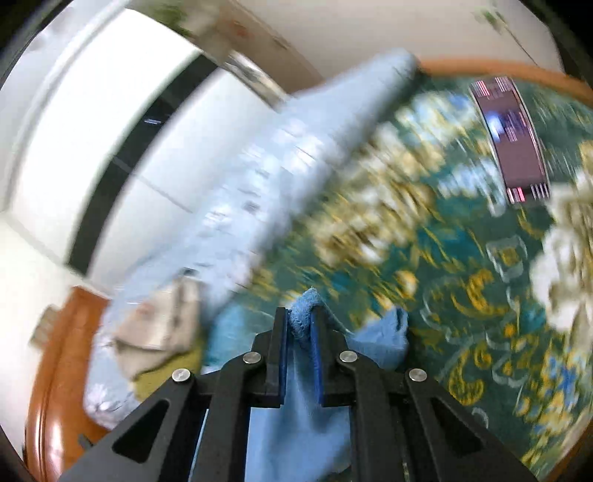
Along the camera's viewing axis, the point at <299, 121> is 0.748 metres out.
Between the point at <359, 319> and the point at <294, 104>, the more distant from the lens is the point at <294, 104>.
A string stretched from the point at <209, 186> to the point at <149, 253> would measure 0.747 metres.
The range from the camera to the point at <209, 186> is 1.618 metres.
The distance from the camera to the point at <291, 76> comes out to 2.265 metres.
The distance from the camera to the point at <284, 340> is 0.096 metres.
Along the camera's viewing axis, the point at <149, 253> is 1.588 metres out.
